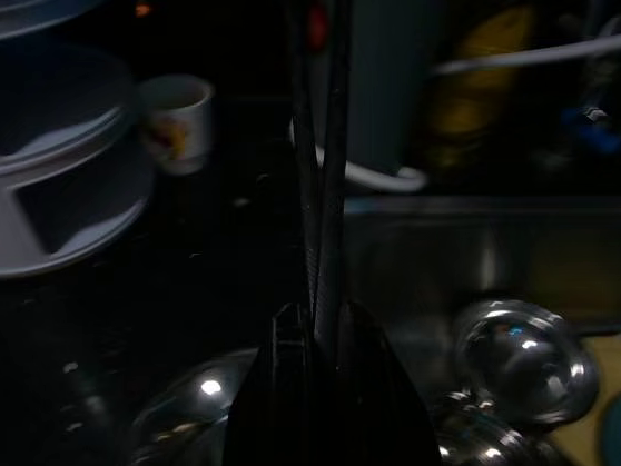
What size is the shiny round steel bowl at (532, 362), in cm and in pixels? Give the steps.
True size ≈ 16.1 cm
Opposite edges: (456, 362), (594, 362)
Size in pixels = 594 − 456 = 138 px
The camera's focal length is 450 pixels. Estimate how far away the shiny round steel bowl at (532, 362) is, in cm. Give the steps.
Distance = focal length × true size / size in pixels = 450 × 16.1 / 138 = 52.5 cm
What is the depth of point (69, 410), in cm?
33.2
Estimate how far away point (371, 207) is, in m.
0.520
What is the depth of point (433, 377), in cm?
56.1
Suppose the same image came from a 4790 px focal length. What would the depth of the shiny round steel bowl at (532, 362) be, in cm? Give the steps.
Distance = focal length × true size / size in pixels = 4790 × 16.1 / 138 = 558.8 cm
